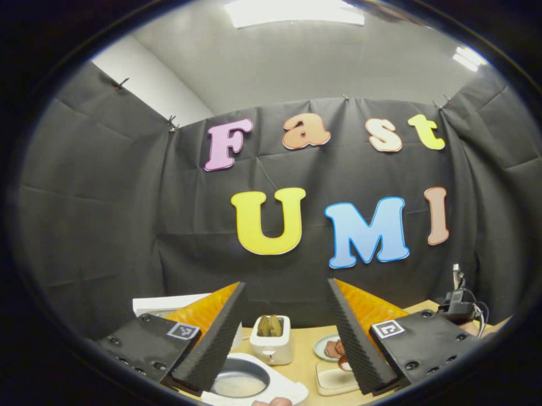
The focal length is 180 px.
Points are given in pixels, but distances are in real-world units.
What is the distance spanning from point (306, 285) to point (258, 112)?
0.774 m

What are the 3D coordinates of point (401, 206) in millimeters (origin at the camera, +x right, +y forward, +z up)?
(439, 497, -12)

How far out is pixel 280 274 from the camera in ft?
1.822

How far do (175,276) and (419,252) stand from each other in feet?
3.201

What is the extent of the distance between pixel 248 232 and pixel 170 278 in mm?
460

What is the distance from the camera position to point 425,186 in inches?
19.23

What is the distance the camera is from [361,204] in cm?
53.4

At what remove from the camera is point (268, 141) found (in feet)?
2.091

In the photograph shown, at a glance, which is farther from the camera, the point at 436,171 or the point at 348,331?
the point at 436,171

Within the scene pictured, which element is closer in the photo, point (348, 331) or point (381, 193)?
point (348, 331)

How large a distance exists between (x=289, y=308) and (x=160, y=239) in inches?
24.12

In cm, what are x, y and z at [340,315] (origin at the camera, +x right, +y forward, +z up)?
(4.3, 8.9, -8.3)

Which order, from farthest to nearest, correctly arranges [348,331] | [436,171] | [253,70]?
[253,70], [436,171], [348,331]

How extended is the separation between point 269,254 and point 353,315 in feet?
1.667

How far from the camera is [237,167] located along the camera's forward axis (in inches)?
25.32

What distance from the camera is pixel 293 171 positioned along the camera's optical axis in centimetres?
59.9

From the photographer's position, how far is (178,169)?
705mm

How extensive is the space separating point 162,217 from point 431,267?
3.693 ft

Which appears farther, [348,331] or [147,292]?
[147,292]

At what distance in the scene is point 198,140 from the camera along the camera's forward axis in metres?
0.709

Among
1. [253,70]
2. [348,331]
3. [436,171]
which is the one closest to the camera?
[348,331]

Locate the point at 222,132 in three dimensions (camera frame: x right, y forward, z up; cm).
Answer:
(-21.1, 69.2, 33.6)

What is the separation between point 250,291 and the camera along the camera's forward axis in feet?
1.861
